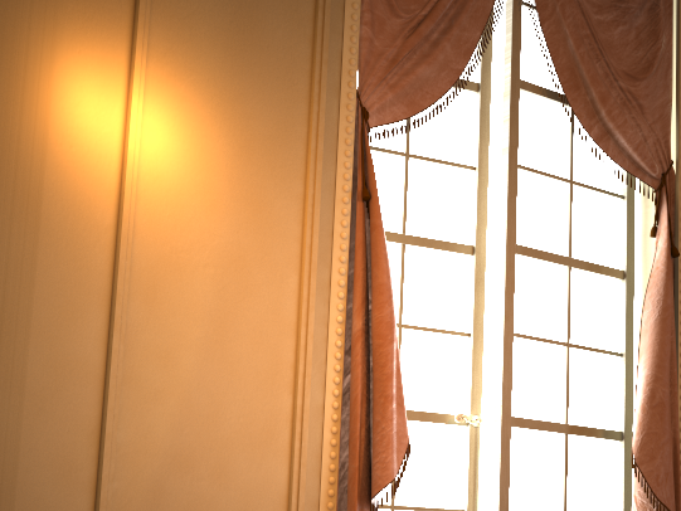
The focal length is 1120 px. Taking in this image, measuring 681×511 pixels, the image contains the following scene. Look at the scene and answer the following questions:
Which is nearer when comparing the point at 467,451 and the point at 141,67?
the point at 141,67

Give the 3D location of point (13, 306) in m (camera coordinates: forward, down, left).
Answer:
(2.73, 0.13, 0.80)

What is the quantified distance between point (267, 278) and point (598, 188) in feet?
5.13

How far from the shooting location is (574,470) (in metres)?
3.99

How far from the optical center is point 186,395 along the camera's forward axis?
311 cm

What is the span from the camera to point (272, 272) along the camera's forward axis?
339cm

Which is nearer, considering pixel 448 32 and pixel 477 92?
pixel 448 32

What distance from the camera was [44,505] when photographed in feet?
8.92

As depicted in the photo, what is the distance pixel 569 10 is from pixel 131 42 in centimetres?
177

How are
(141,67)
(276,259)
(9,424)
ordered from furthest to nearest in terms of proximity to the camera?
(276,259), (141,67), (9,424)

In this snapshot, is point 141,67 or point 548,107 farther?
point 548,107

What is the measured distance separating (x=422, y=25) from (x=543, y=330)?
3.75 feet

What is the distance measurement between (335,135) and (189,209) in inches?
25.2

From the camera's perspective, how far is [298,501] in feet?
10.7

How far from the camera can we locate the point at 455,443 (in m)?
3.88

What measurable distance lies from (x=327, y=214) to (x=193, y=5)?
0.74 meters

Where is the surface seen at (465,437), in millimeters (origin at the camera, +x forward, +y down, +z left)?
(3900, 641, -441)

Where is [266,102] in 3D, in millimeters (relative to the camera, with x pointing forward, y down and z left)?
(3487, -463, 227)

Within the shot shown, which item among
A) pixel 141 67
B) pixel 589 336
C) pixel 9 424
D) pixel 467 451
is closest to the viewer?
pixel 9 424

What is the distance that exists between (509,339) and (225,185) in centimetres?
120

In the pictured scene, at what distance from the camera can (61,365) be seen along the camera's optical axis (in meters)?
2.82

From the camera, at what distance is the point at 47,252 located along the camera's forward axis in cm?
284

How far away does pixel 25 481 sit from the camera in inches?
106
